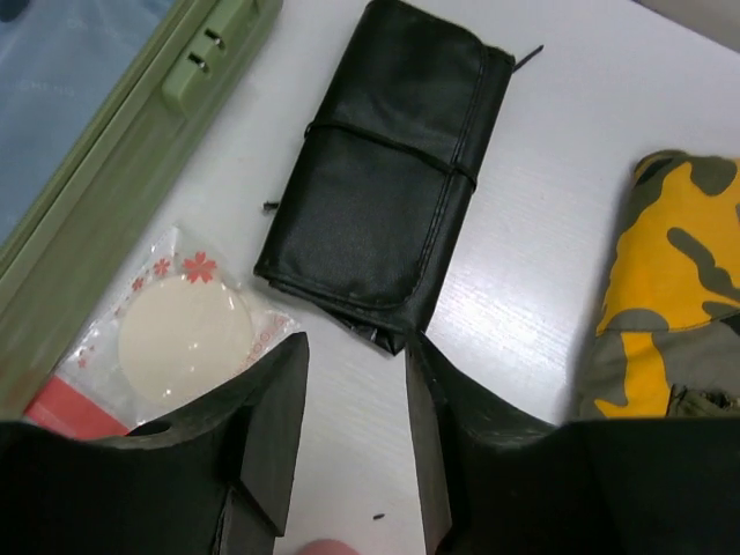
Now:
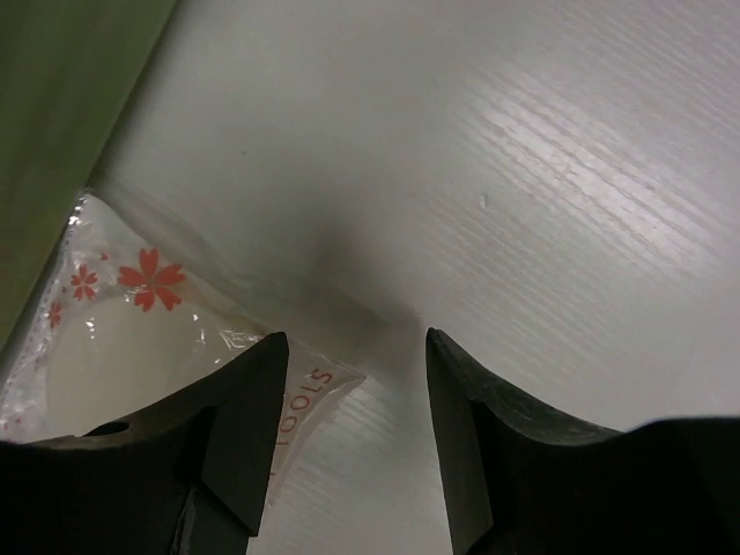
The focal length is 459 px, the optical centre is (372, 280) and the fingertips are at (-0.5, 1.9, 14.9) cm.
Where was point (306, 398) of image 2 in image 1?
[269, 334]
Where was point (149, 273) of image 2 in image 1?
[199, 263]
